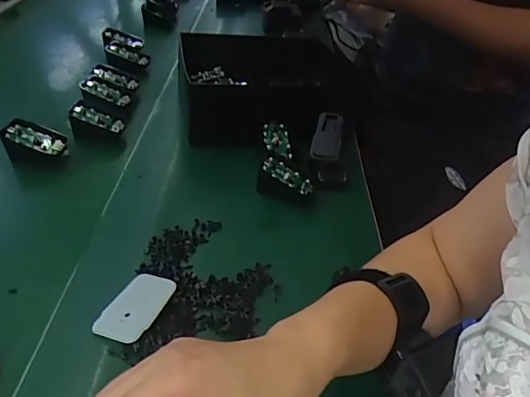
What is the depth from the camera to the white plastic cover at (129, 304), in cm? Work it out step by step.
Edges: (165, 278), (107, 338)
Actual size across the view ≈ 7.1 cm
Size in pixels = √((165 − 107)² + (338 − 278)²) = 83 px
Focal length ≈ 460 px
Distance from the camera = focal length × actual size ÷ size in pixels = 460 × 7.1 ÷ 83 = 39.3 cm
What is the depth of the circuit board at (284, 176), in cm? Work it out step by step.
Edges: (263, 161), (312, 193)
Actual size across the view ≈ 7.0 cm
Size in pixels = √((312 − 263)² + (193 − 161)²) = 59 px
Distance from the camera = focal length × actual size ÷ size in pixels = 460 × 7.0 ÷ 59 = 54.6 cm
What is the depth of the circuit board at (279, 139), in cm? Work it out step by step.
Edges: (281, 123), (281, 157)
Actual size across the view ≈ 4.5 cm
Size in pixels = 157 − 123 = 34 px
Distance from the camera = focal length × actual size ÷ size in pixels = 460 × 4.5 ÷ 34 = 60.9 cm
